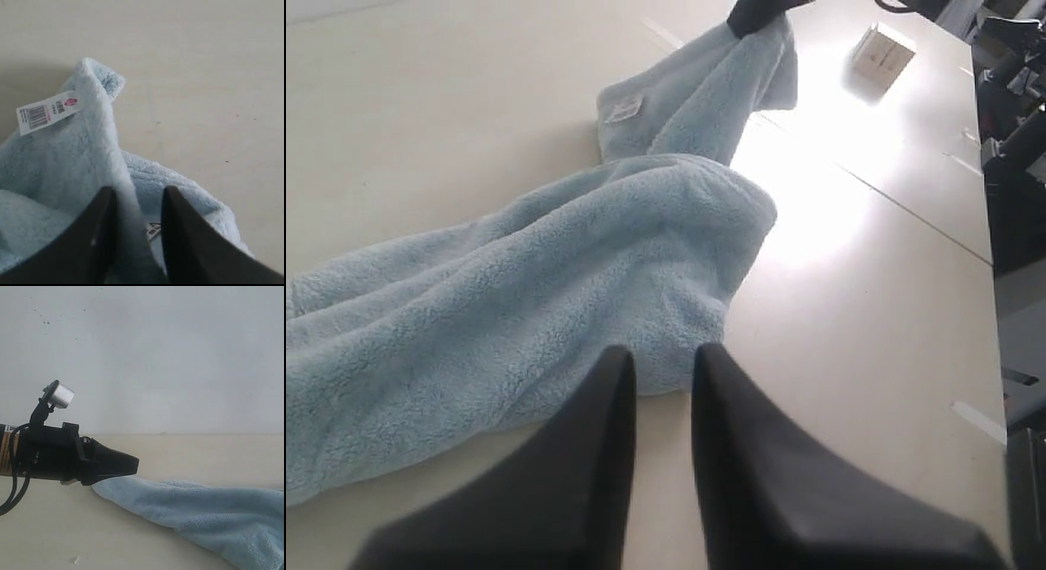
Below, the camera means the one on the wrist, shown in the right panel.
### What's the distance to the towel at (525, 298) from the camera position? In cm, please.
31.0 cm

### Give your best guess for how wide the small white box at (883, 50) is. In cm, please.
9.0 cm

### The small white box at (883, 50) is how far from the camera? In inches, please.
41.0 in

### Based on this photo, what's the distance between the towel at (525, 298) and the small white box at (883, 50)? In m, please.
0.947 m

